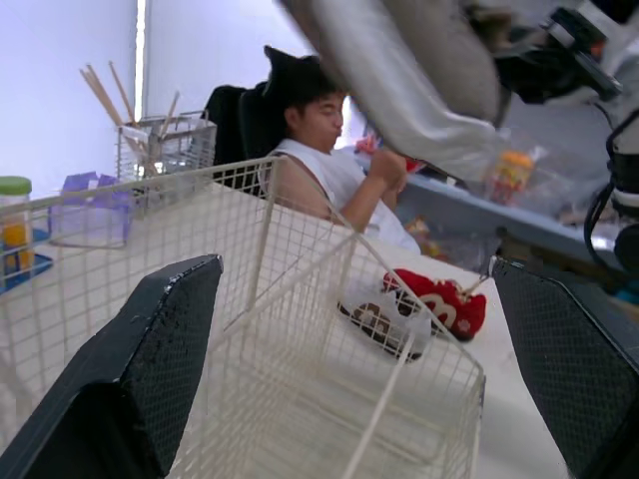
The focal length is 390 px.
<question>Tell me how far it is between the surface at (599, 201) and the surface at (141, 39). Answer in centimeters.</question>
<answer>107.5 cm</answer>
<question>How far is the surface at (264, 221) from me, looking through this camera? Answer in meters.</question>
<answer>0.357 m</answer>
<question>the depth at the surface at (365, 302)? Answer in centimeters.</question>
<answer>49.9 cm</answer>
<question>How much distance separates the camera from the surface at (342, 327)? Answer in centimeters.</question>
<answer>49.7 cm</answer>
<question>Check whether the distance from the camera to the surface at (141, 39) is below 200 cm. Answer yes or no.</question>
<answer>Yes</answer>
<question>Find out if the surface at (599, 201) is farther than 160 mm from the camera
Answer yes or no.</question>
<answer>Yes</answer>
